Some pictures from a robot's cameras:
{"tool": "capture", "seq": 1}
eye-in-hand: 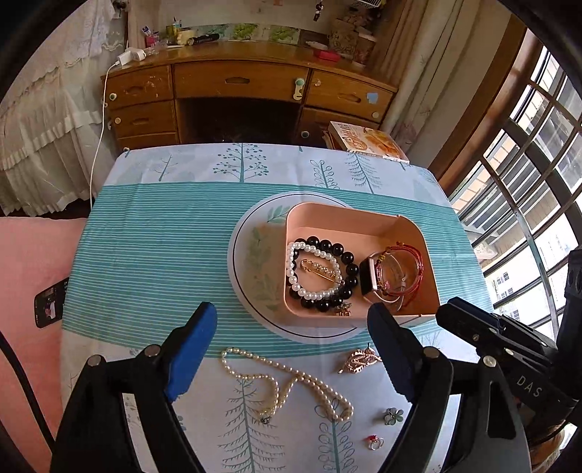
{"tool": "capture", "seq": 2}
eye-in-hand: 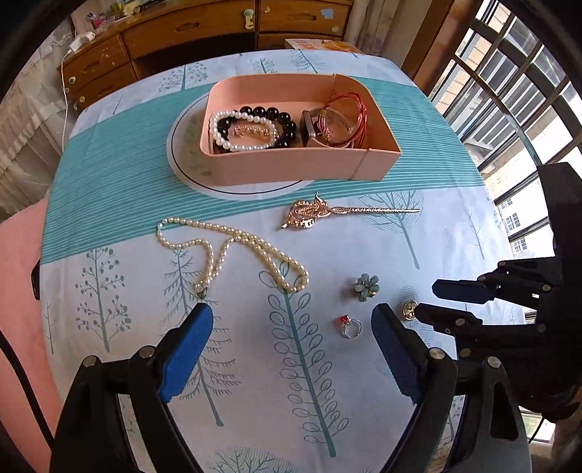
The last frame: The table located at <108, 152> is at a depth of 21.2 centimeters.
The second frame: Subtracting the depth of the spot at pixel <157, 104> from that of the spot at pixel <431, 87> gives 32.9 centimeters.
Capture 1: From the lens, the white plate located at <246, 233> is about 26.9 centimeters away.
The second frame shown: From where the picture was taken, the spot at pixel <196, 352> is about 8.6 centimeters away.
